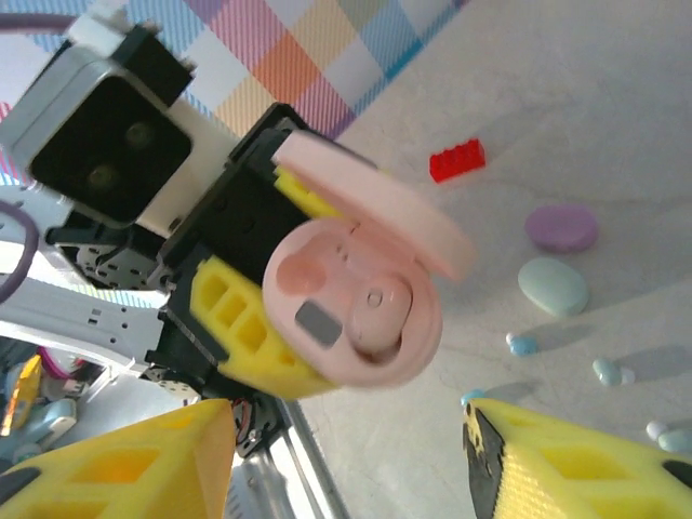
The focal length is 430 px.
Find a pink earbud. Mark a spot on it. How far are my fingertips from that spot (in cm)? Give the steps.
Where the fingertips would meet: at (347, 421), depth ≈ 9.3 cm
Pink earbud: at (381, 307), depth ≈ 11.0 cm
Forward = object depth - fingertip depth = 11.0 - 9.3 = 1.7 cm
Right of the fingertips ≈ 0.9 cm
Down from the fingertips ≈ -2.3 cm
Distance = sqrt(forward^2 + right^2 + down^2) = sqrt(1.7^2 + 0.9^2 + (-2.3)^2) = 3.0 cm
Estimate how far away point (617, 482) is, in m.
0.06
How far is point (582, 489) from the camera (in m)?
0.06
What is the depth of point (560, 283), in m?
0.36
